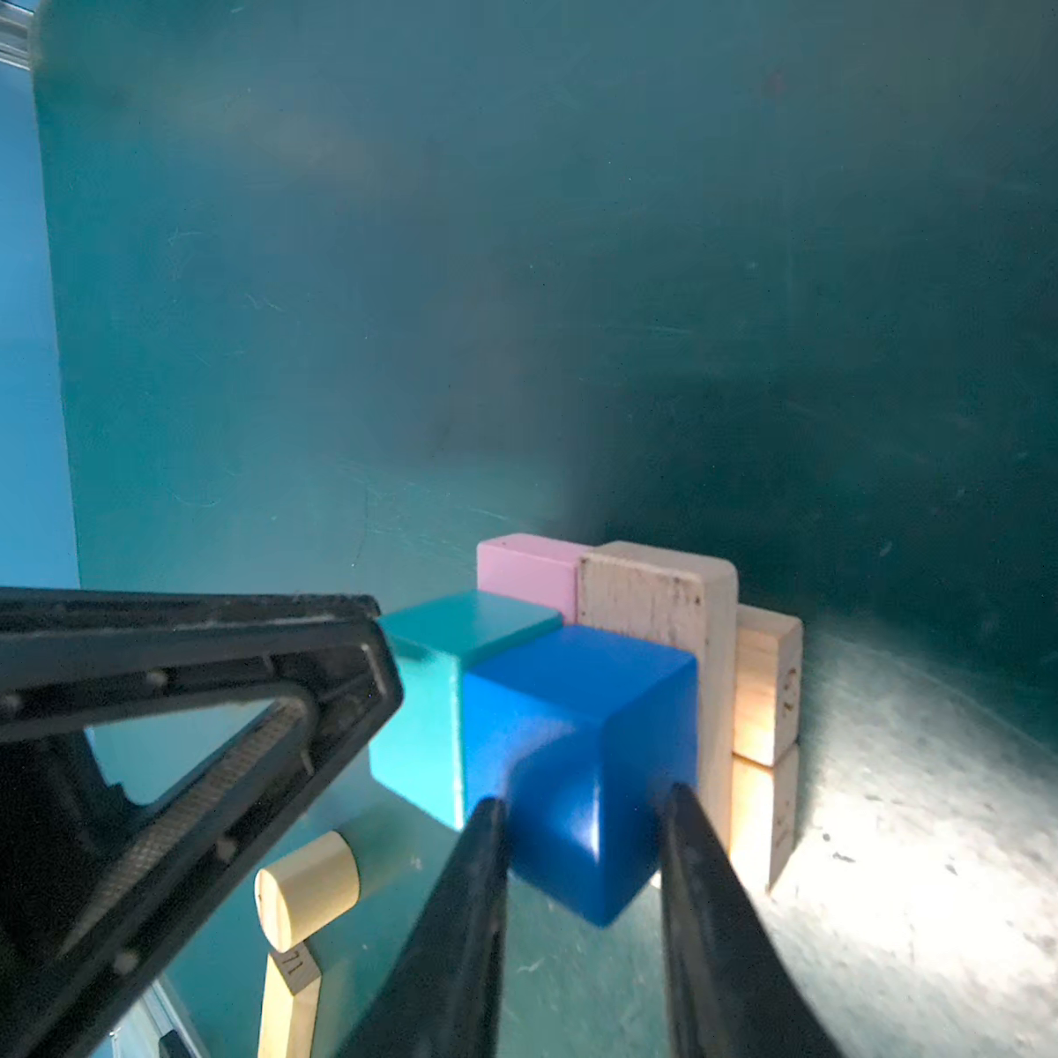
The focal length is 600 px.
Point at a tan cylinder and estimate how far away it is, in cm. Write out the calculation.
Position in the image: (306, 887)
Endpoints: (286, 856), (325, 924)
Apparent size = √((325 − 286)² + (924 − 856)²) = 78 px
True size ≈ 3.0 cm
Depth = focal length × true size ÷ apparent size = 600 × 3.0 ÷ 78 = 23.1 cm
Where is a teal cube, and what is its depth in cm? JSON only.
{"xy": [452, 633], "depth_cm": 11.1}
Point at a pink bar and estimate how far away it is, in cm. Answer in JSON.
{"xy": [529, 567], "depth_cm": 12.9}
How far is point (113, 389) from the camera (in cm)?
41.8
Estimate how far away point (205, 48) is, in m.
0.279
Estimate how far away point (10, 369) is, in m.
0.501
